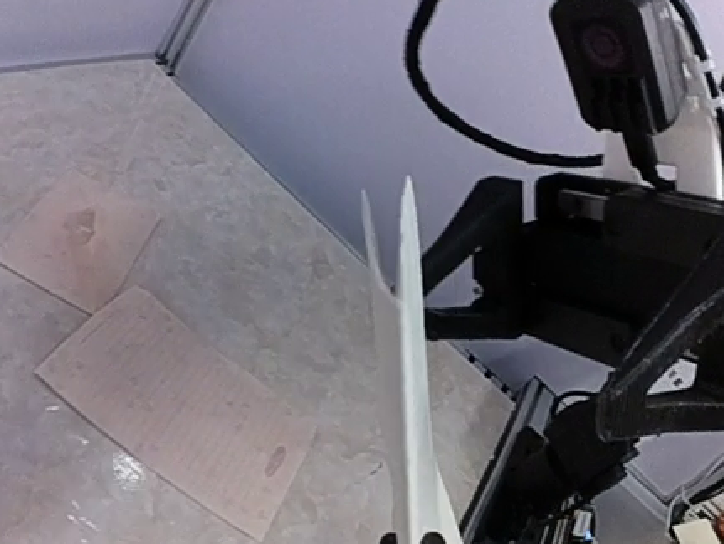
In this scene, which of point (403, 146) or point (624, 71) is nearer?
point (624, 71)

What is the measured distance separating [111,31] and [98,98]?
13.3 centimetres

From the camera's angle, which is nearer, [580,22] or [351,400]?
[580,22]

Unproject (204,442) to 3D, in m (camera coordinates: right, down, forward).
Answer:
(-0.124, 0.132, 0.440)

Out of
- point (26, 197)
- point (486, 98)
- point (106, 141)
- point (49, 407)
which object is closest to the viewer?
point (49, 407)

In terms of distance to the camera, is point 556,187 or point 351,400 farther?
point 351,400

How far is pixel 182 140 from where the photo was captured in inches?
28.01

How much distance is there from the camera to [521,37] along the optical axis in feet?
2.127

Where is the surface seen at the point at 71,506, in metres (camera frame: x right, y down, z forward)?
(-0.194, 0.155, 0.342)

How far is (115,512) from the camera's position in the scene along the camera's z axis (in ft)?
1.174

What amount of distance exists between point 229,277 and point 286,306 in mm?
66

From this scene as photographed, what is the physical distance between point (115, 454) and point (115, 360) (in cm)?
8.1

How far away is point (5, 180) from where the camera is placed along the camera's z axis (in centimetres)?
49.3

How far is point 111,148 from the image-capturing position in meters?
0.618

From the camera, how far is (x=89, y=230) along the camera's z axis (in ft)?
1.706

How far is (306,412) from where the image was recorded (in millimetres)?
523

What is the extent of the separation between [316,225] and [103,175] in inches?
10.86

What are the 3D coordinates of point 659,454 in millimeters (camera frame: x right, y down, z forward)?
(411, 258, 731)

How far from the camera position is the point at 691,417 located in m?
0.150

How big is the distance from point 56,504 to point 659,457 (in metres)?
0.741

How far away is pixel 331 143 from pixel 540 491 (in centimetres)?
52.0

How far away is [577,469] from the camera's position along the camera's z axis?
52.2 cm

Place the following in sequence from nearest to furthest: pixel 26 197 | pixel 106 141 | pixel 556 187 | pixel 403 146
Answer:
pixel 556 187 → pixel 26 197 → pixel 106 141 → pixel 403 146
